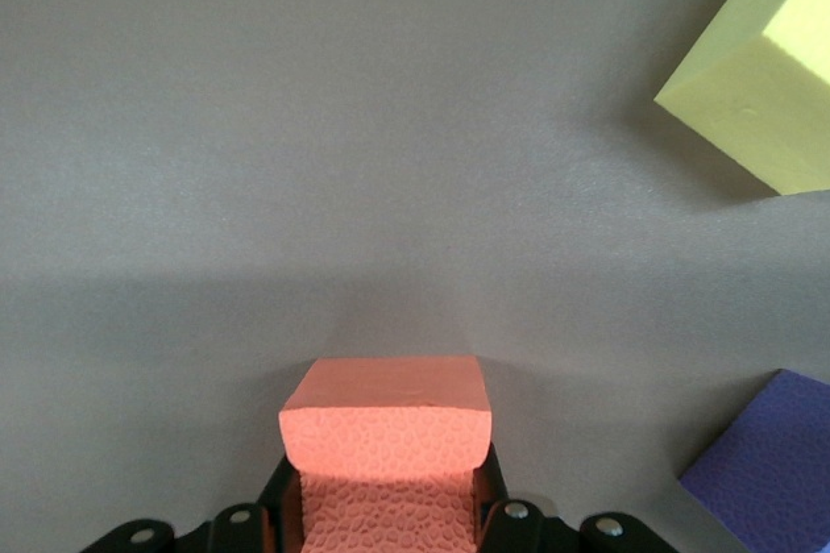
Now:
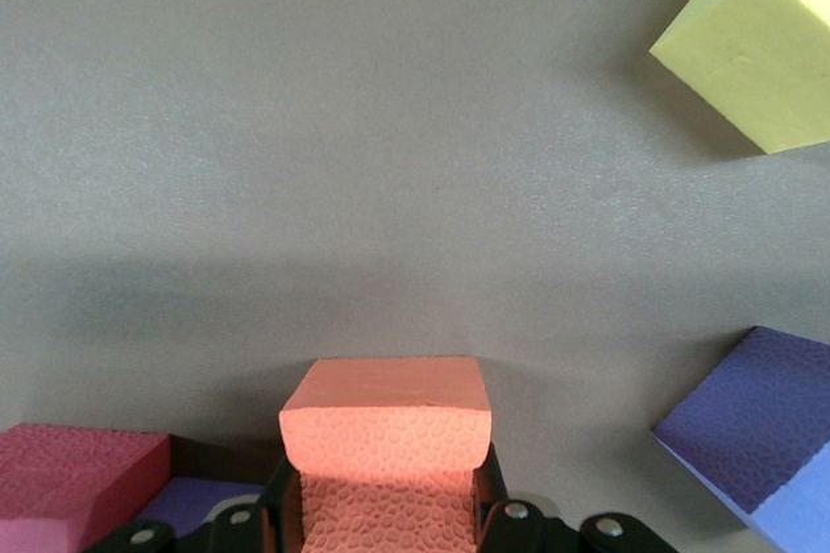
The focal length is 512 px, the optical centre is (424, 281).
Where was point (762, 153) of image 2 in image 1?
[776, 194]
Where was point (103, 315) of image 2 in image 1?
[128, 383]
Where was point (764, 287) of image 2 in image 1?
[787, 329]
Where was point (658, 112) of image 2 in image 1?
[666, 159]
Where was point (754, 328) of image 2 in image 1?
[778, 371]
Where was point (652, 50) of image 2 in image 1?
[657, 99]
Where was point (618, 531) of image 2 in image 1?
on the gripper
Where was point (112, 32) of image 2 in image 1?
[129, 111]
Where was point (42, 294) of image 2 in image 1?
[70, 365]
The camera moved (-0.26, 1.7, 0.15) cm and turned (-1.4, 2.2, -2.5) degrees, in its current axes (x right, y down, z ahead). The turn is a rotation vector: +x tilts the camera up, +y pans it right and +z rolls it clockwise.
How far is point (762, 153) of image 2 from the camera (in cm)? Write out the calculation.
Match in image 1: (776, 194)
Lens distortion: small
Corrected for the turn = (776, 194) rotated by (1.4, -2.2, 2.5) degrees = (753, 198)
Parallax in y = 198 - 153 = 45 px
Pixels from centre = 198 - 281 = -83 px
Depth = (focal length × move down - pixels from centre × move ahead) / parallax = (512 × 1.7 - (-83) × 0.15) / 45 = (870.4 - (-12.45)) / 45 = 882.85 / 45 = 19.6 cm
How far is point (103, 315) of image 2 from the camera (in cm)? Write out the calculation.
Match in image 1: (128, 383)
Lens distortion: small
Corrected for the turn = (128, 383) rotated by (1.4, -2.2, 2.5) degrees = (99, 359)
Parallax in y = 359 - 315 = 44 px
Pixels from centre = 359 - 281 = 78 px
Depth = (focal length × move down - pixels from centre × move ahead) / parallax = (512 × 1.7 - 78 × 0.15) / 44 = (870.4 - 11.7) / 44 = 858.7 / 44 = 19.5 cm
